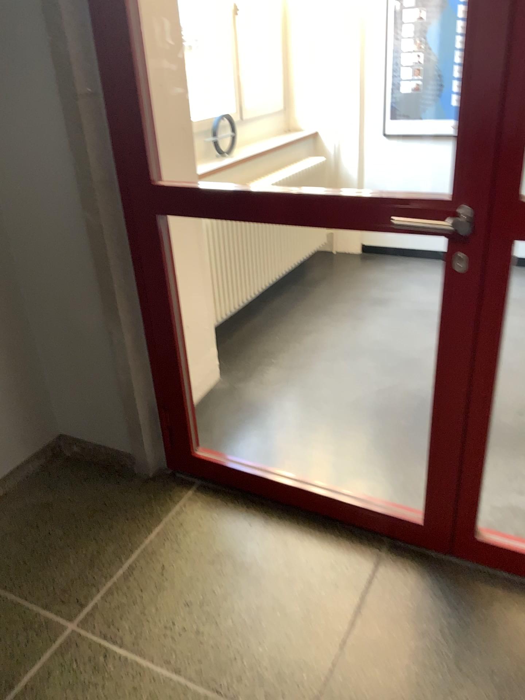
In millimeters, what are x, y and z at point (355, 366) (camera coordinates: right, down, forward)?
(460, 92, 2928)

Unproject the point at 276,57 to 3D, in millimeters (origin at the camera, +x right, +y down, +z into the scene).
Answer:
(85, -1969, 3963)

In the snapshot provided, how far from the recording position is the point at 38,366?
2.29 metres

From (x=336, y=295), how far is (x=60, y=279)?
2.07 m

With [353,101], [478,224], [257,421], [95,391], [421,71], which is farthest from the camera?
[353,101]

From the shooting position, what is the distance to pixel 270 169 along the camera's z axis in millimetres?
3719

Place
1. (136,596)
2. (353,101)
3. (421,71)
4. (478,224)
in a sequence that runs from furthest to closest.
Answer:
1. (353,101)
2. (421,71)
3. (136,596)
4. (478,224)

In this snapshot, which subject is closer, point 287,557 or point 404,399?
point 287,557

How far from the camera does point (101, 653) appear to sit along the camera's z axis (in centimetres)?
160

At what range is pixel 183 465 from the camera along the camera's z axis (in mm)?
2211

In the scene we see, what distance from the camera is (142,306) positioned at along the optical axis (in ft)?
6.42

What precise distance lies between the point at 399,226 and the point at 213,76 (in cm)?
233

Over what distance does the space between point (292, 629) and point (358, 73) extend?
11.5 ft

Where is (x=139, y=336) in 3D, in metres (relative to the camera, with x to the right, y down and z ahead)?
(-0.42, -0.04, 2.00)

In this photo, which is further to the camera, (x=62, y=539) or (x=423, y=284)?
(x=423, y=284)

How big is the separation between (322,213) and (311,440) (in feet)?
3.77

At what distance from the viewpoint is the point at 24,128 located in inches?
71.7

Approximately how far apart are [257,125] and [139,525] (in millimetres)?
2849

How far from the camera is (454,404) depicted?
61.9 inches

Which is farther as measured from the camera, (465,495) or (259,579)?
(259,579)

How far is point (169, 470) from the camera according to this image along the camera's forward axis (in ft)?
7.37

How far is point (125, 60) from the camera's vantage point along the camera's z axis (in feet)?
5.19

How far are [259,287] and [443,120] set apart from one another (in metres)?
1.64
